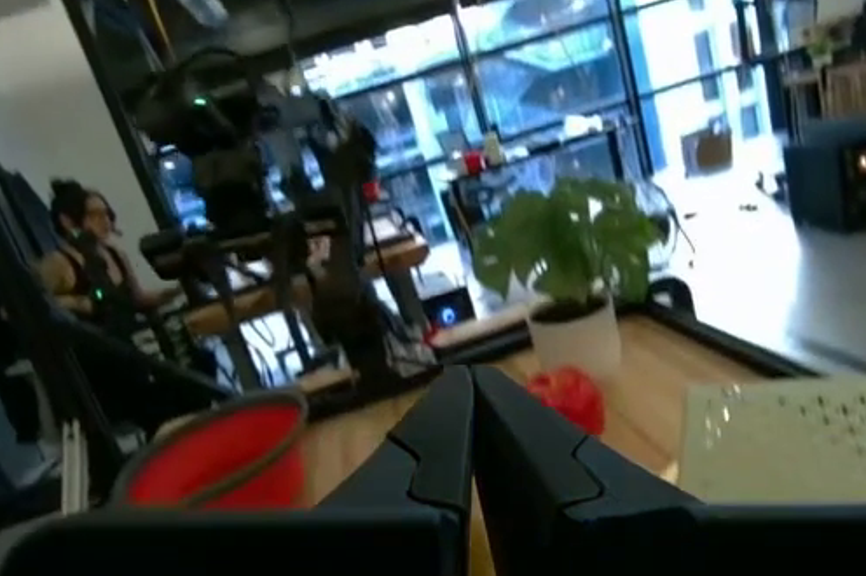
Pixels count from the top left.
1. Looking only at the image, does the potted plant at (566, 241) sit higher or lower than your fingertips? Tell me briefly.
In the image, the potted plant at (566, 241) appears higher than the fingertips.
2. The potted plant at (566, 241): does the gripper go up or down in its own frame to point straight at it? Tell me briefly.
You'd move down.
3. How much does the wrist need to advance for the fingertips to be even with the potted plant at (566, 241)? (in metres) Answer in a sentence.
In the pointing direction, the distance still to close between the jaws and the potted plant at (566, 241) is 0.412m.
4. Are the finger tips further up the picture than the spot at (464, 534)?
Yes.
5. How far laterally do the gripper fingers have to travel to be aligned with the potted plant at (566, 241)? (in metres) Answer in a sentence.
Laterally, the potted plant at (566, 241) lies away from the gripper tips by 0.117m to the right.
